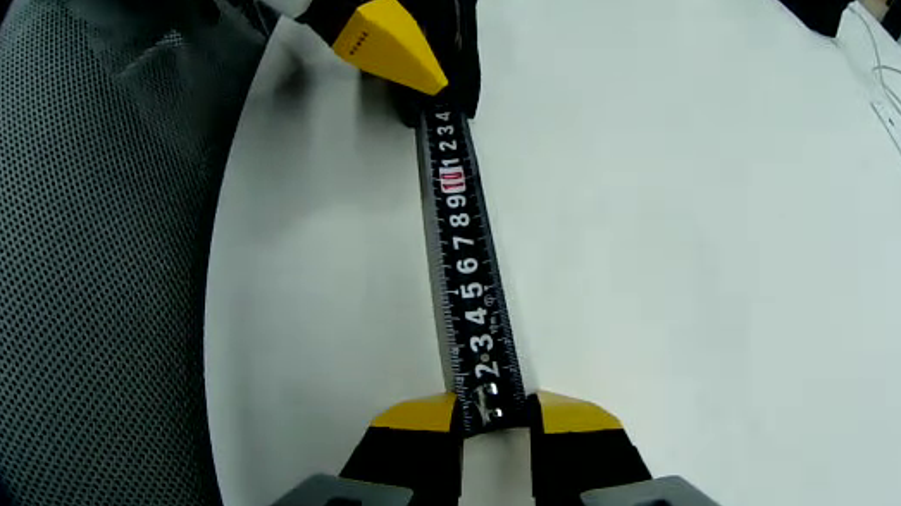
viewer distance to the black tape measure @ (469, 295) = 13.0 centimeters
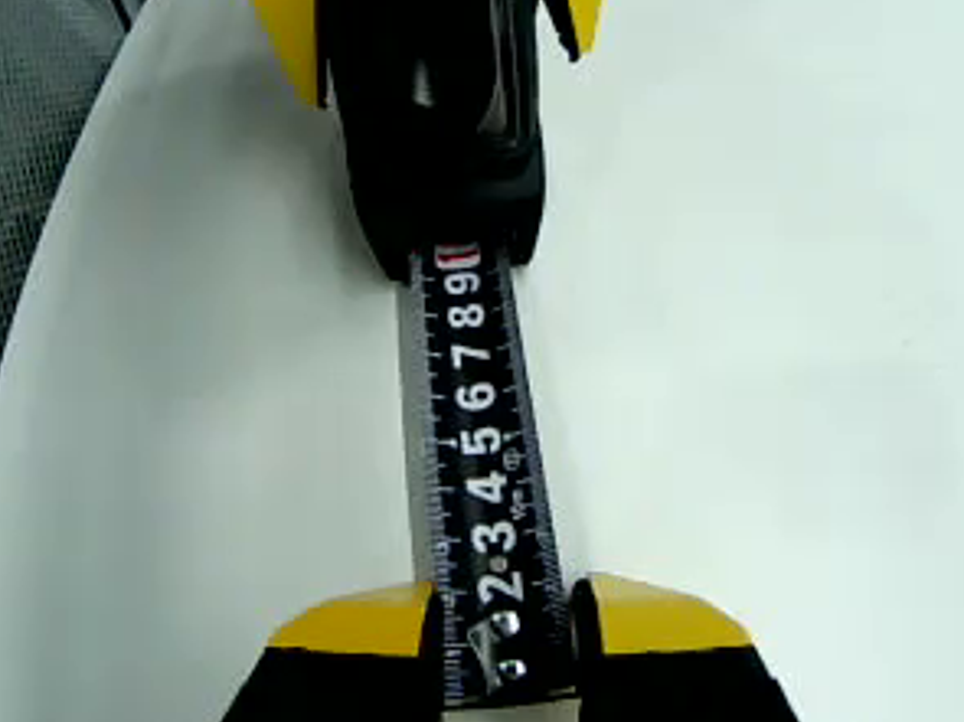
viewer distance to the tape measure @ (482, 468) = 12.9 centimeters
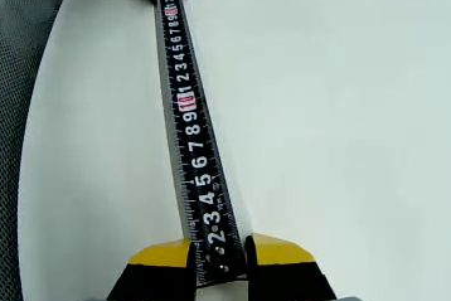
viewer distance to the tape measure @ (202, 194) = 13.1 centimeters
